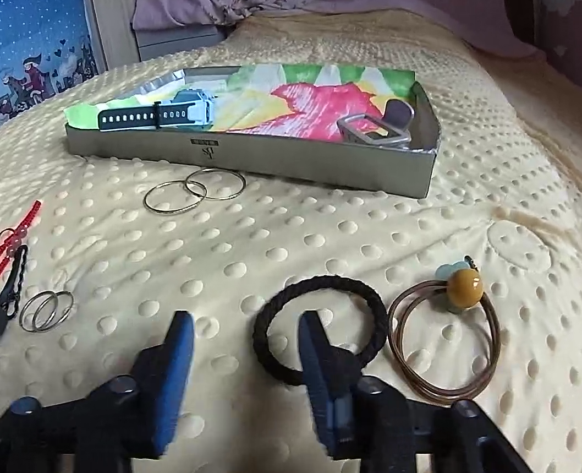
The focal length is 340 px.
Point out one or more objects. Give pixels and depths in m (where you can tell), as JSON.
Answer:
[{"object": "amber bead", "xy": [466, 289], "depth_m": 0.136}, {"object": "shallow grey box", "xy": [294, 160], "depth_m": 0.229}, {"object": "watch", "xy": [162, 115], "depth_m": 0.253}, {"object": "black braided band", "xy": [379, 316]}]

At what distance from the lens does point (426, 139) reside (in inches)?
10.63

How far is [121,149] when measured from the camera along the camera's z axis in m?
0.268

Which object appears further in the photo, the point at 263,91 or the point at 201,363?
the point at 263,91

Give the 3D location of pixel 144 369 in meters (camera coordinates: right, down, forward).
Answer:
(-0.040, 0.037, 0.082)

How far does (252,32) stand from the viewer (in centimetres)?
104.8

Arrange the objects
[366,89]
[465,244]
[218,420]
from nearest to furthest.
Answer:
[218,420] → [465,244] → [366,89]

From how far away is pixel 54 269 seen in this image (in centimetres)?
16.7

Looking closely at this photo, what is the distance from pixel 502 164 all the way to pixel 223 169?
0.249m

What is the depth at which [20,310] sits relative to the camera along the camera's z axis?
0.144 metres

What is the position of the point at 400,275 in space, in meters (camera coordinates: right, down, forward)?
(0.054, 0.019, 0.161)

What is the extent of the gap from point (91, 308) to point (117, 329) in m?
0.024

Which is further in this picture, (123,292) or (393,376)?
(123,292)

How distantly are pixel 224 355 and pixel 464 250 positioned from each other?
5.51 inches

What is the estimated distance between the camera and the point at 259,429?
0.345ft

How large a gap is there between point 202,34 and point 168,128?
123.9 cm

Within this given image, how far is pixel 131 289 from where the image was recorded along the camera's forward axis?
0.508ft

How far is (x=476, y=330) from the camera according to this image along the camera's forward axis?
134 mm
